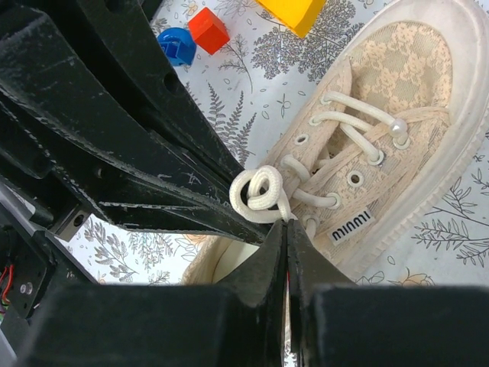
Determine whether the shoe seen at column 370, row 154 is within 0.07 m of the end-effector fingertips.
Options: No | Yes
-> Yes
